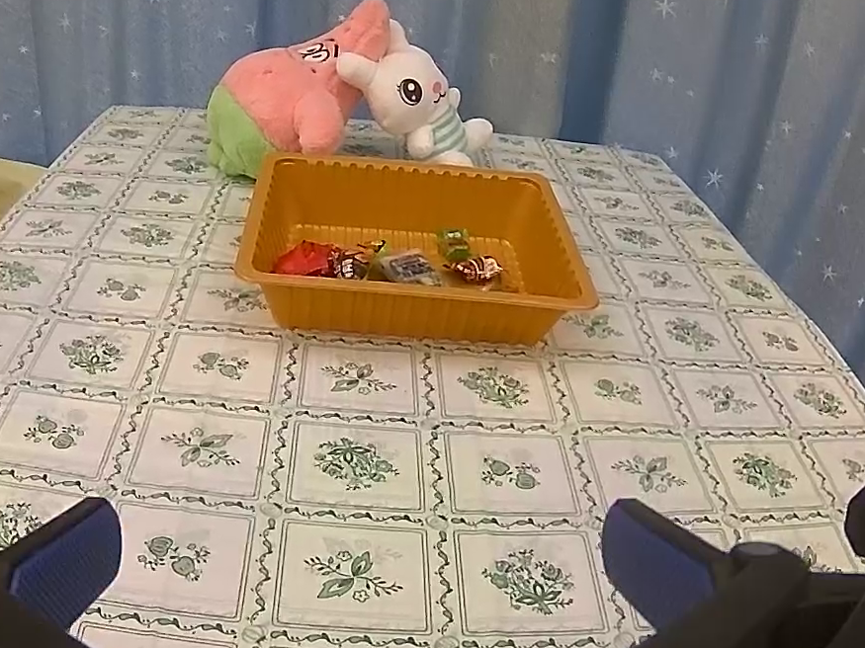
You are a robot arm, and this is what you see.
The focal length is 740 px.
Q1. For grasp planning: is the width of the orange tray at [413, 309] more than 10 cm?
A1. Yes

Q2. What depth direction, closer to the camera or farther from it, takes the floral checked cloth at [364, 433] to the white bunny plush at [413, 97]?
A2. Farther

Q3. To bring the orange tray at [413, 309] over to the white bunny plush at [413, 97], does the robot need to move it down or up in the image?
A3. Up

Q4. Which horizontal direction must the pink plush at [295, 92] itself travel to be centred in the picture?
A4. Right

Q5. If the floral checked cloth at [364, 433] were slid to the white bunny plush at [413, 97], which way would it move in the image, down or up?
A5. Up

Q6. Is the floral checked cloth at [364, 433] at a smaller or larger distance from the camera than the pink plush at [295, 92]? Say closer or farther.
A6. Closer

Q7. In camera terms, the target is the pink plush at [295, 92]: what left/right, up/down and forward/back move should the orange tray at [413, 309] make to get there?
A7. Left by 10.8 cm, up by 22.9 cm, forward by 17.9 cm

